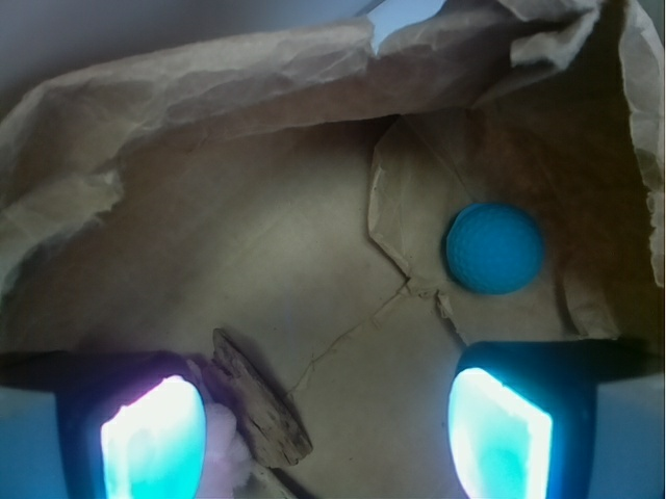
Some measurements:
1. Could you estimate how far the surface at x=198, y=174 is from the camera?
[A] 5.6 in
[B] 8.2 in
[A] 5.6 in
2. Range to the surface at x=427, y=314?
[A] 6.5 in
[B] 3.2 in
[A] 6.5 in
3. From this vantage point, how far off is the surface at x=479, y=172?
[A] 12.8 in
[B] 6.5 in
[B] 6.5 in
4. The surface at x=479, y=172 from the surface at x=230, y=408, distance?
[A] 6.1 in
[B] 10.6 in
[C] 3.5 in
[A] 6.1 in
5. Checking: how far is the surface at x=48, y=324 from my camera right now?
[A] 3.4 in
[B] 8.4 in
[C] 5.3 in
[C] 5.3 in
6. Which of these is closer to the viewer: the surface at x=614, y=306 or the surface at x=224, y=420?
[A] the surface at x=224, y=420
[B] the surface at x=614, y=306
[A] the surface at x=224, y=420
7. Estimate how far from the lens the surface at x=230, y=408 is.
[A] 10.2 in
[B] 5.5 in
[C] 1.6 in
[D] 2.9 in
[B] 5.5 in
